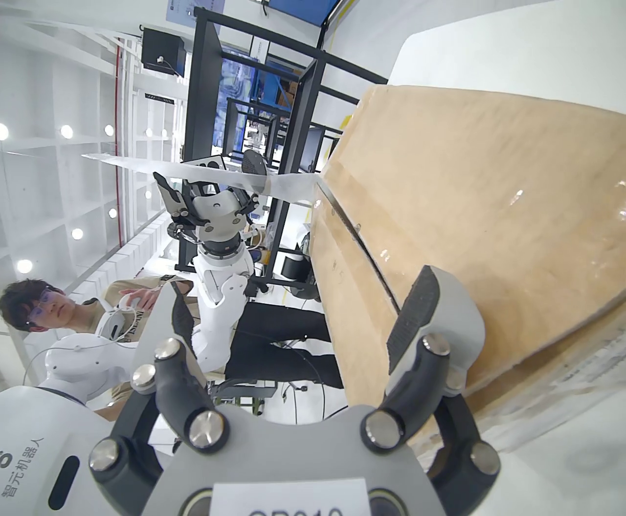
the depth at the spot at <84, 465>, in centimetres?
31.1
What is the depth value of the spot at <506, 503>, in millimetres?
203
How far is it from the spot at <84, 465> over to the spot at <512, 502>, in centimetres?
52.3
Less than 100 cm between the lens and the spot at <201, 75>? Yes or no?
Yes.
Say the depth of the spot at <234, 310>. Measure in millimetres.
493
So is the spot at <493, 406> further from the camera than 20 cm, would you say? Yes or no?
No.
